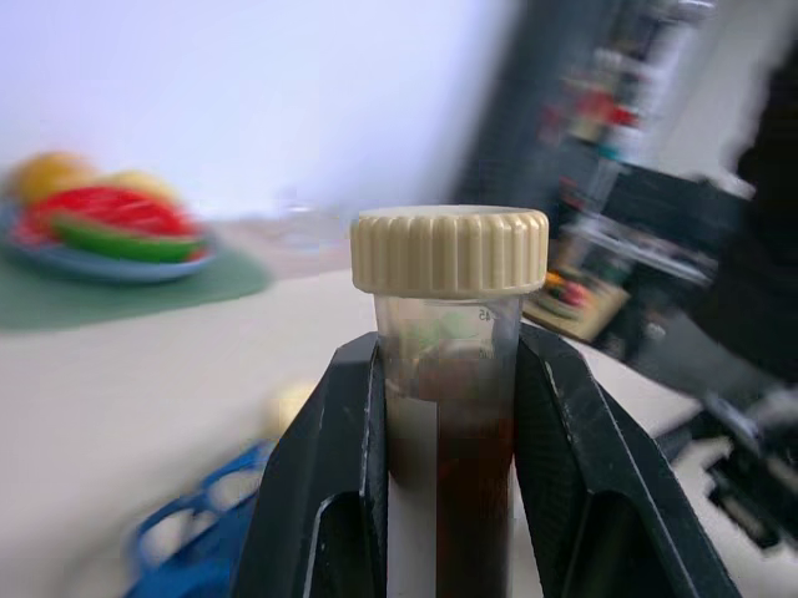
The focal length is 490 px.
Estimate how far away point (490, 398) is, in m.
0.08
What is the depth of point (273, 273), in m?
0.63
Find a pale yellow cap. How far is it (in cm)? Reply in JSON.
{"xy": [433, 252], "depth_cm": 7.3}
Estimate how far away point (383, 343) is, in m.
0.09
